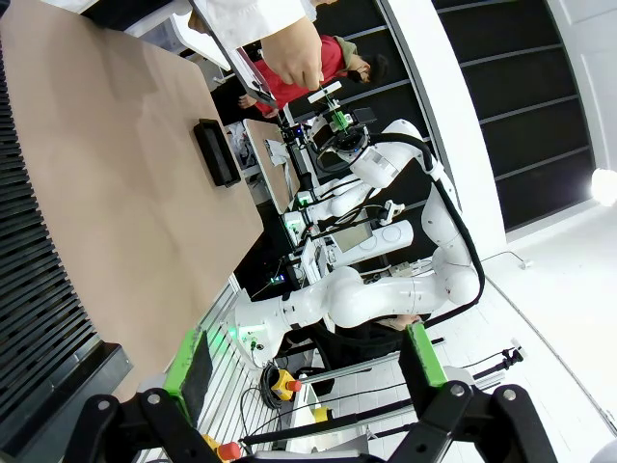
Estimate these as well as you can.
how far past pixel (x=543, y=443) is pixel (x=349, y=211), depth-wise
209cm
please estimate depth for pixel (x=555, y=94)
404cm
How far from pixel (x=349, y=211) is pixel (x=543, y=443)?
211cm
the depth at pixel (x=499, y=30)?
385cm
